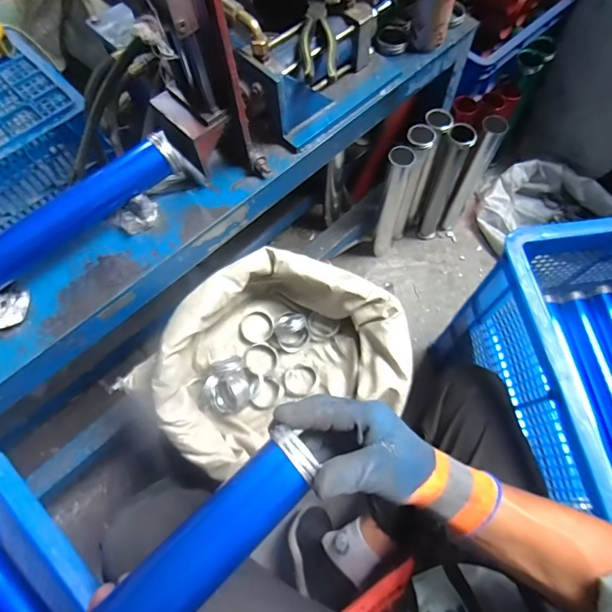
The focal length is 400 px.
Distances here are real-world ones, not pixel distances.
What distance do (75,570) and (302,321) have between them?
44.1 cm

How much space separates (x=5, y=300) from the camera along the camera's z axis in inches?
20.48

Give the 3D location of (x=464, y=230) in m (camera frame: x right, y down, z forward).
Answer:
(0.445, -0.212, 1.098)

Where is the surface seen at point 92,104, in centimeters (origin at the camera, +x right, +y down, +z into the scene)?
(-37.3, -35.5, 71.6)

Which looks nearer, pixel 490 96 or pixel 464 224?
pixel 490 96

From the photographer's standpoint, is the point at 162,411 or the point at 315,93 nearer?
the point at 162,411

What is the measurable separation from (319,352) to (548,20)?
907 mm

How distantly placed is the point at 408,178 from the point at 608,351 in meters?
0.52

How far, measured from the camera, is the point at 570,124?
1.00 meters

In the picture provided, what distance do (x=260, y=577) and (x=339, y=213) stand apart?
84.9 centimetres

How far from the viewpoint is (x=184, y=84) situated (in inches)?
20.17

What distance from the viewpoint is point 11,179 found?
85.5 cm

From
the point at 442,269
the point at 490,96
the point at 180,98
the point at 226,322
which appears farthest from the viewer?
the point at 442,269

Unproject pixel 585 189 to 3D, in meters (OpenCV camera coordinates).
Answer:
(0.736, -0.307, 1.019)

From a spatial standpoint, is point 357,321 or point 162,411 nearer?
point 162,411

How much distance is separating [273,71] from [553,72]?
83.2 cm

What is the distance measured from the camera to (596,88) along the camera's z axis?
911mm

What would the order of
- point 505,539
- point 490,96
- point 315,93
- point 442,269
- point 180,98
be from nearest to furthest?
point 505,539 < point 180,98 < point 315,93 < point 490,96 < point 442,269

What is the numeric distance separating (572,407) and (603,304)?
386mm

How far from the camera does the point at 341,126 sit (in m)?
0.65

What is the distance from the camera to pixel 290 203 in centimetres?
97.3

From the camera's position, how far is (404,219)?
1057 mm

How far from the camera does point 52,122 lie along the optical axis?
0.82 meters
